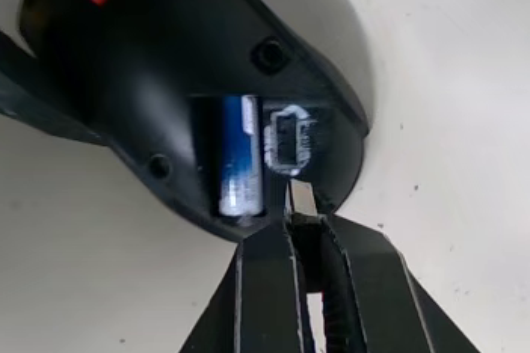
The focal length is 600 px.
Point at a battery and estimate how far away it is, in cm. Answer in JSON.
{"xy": [240, 183], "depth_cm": 16.0}
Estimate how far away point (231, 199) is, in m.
0.161
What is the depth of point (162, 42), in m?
0.153
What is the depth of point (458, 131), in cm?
17.1
